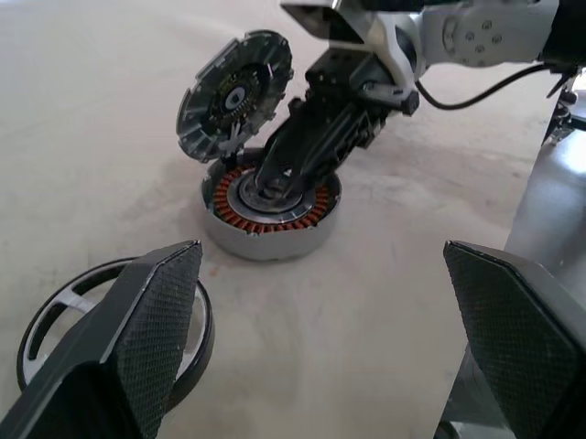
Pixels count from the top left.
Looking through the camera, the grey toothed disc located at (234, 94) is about 223 millimetres away.
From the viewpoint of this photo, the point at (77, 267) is 222 millimetres away.
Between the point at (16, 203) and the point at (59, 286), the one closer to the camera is the point at (59, 286).
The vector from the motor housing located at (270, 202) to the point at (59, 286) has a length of 136 millimetres.
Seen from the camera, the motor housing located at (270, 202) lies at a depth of 238 millimetres.
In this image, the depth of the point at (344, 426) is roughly 169 millimetres.
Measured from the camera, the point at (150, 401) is 69 millimetres away.
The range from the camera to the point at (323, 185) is 254 millimetres.
